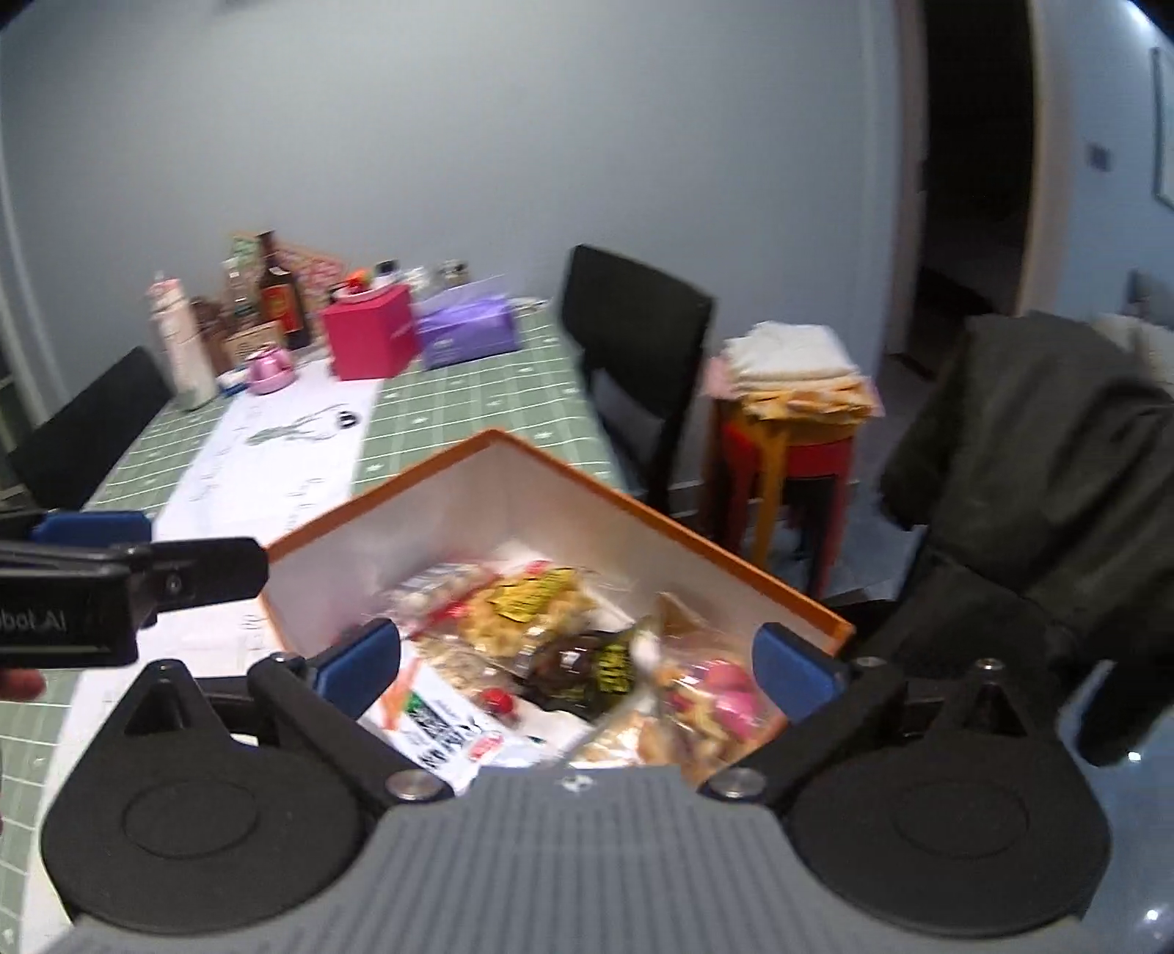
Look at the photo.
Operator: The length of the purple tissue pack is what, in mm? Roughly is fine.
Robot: 143
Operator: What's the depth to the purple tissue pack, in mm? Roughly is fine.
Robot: 782
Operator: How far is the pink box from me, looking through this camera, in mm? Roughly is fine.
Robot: 750
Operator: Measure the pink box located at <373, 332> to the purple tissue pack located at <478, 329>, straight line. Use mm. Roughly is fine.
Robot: 159
